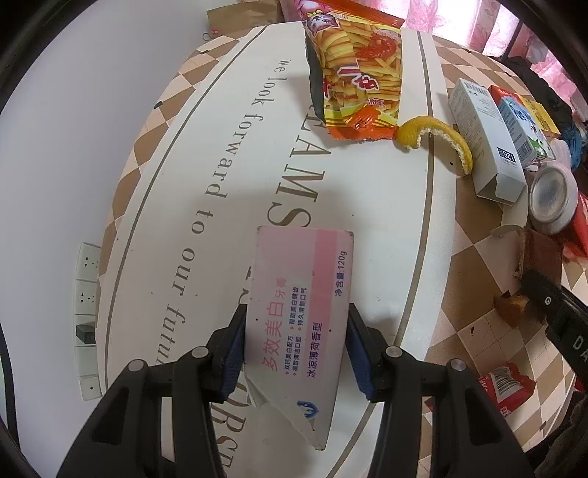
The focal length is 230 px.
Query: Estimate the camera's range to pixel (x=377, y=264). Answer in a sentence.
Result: Looking through the camera, pixel (x=377, y=264) is about 12 cm away.
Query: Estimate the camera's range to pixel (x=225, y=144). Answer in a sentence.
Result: Looking through the camera, pixel (x=225, y=144) is about 14 cm away.
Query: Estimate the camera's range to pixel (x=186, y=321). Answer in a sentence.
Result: Looking through the camera, pixel (x=186, y=321) is about 12 cm away.
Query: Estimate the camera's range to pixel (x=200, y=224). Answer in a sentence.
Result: Looking through the camera, pixel (x=200, y=224) is about 13 cm away.
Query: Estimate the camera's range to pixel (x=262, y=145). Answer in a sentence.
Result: Looking through the camera, pixel (x=262, y=145) is about 14 cm away.
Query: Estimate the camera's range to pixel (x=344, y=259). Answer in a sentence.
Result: Looking through the camera, pixel (x=344, y=259) is about 9 cm away.
